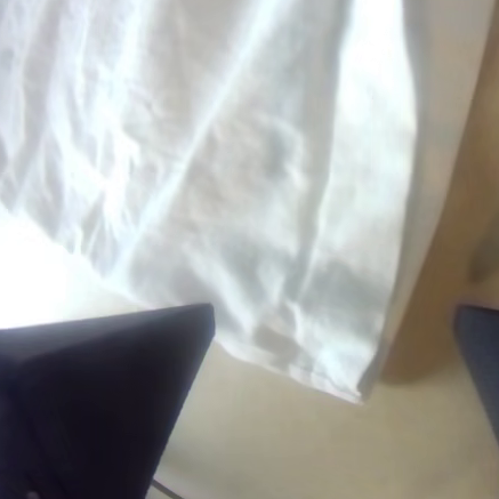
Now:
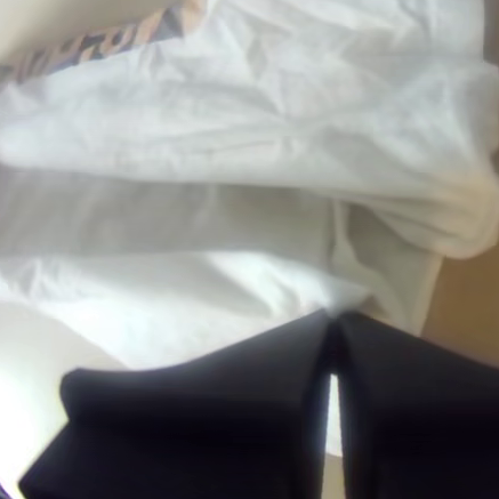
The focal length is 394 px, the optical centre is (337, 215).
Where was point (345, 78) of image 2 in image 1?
out of view
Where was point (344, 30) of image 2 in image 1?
out of view
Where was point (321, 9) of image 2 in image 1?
out of view
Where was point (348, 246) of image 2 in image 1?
out of view
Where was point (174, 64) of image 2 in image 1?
out of view
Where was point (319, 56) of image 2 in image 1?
out of view
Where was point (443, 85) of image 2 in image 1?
out of view
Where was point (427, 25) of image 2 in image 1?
out of view
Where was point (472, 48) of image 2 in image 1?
out of view
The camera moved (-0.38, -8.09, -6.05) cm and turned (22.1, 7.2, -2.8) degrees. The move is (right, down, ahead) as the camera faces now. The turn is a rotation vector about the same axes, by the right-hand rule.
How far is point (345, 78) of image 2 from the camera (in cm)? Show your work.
Match in image 1: out of view, so can't triangulate
Estimated depth ~ 18.0 cm
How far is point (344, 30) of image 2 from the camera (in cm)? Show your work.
Match in image 1: out of view, so can't triangulate
Estimated depth ~ 18.2 cm
